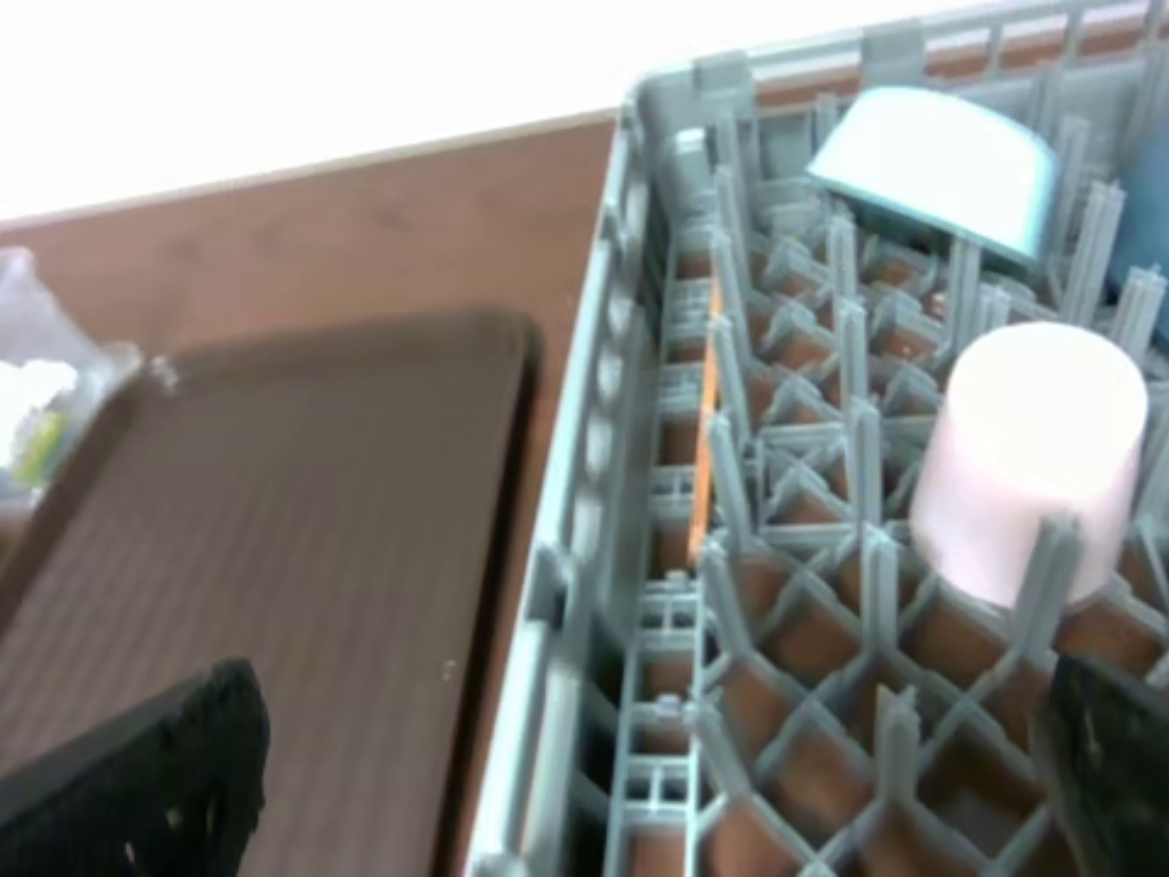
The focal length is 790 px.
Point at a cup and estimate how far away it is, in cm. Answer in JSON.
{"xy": [1031, 451], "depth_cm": 23.6}
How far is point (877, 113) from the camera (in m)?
0.346
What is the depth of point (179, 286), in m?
0.631
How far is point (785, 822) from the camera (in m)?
0.280
